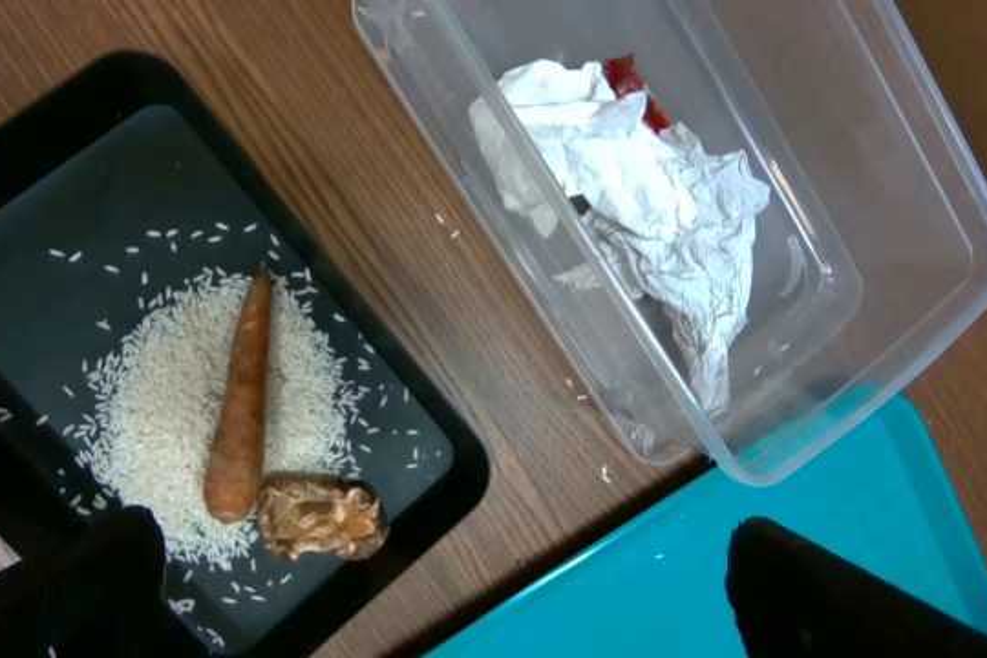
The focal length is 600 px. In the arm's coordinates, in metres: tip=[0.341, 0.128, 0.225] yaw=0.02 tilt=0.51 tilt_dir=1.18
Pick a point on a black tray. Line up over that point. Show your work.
Black tray: pixel (114, 163)
Going straight down, the gripper lands at: (351, 398)
Offset right in the image ≈ -0.119 m
Offset up in the image ≈ 0.119 m
Image right, in the arm's axes = (cos(yaw), sin(yaw)) = (cos(0.02), sin(0.02)) = (1.000, 0.020)
Image up, in the arm's axes = (-sin(yaw), cos(yaw)) = (-0.020, 1.000)
Move = offset right × image right + offset up × image up = -0.119 × (1.000, 0.020) + 0.119 × (-0.020, 1.000) = (-0.121, 0.117) m
New position = tip + move = (0.341, 0.128) + (-0.121, 0.117) = (0.220, 0.245) m
Length of the move = √((-0.121)² + 0.117²) = 0.168 m
Lined up already (within 0.02 m)? 0.168 ≥ 0.02, so no
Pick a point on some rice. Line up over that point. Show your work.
Rice: pixel (159, 384)
Going straight down, the gripper lands at: (351, 398)
Offset right in the image ≈ -0.096 m
Offset up in the image ≈ 0.008 m
Image right, in the arm's axes = (cos(yaw), sin(yaw)) = (cos(0.02), sin(0.02)) = (1.000, 0.020)
Image up, in the arm's axes = (-sin(yaw), cos(yaw)) = (-0.020, 1.000)
Move = offset right × image right + offset up × image up = -0.096 × (1.000, 0.020) + 0.008 × (-0.020, 1.000) = (-0.096, 0.006) m
New position = tip + move = (0.341, 0.128) + (-0.096, 0.006) = (0.245, 0.134) m
Length of the move = √((-0.096)² + 0.006²) = 0.096 m
Lined up already (within 0.02 m)? 0.096 ≥ 0.02, so no
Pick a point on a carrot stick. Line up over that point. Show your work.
Carrot stick: pixel (236, 448)
Going straight down, the gripper lands at: (351, 398)
Offset right in the image ≈ -0.055 m
Offset up in the image ≈ -0.020 m
Image right, in the arm's axes = (cos(yaw), sin(yaw)) = (cos(0.02), sin(0.02)) = (1.000, 0.020)
Image up, in the arm's axes = (-sin(yaw), cos(yaw)) = (-0.020, 1.000)
Move = offset right × image right + offset up × image up = -0.055 × (1.000, 0.020) + (-0.020) × (-0.020, 1.000) = (-0.055, -0.021) m
New position = tip + move = (0.341, 0.128) + (-0.055, -0.021) = (0.286, 0.107) m
Length of the move = √((-0.055)² + (-0.021)²) = 0.059 m
Lined up already (within 0.02 m)? 0.059 ≥ 0.02, so no
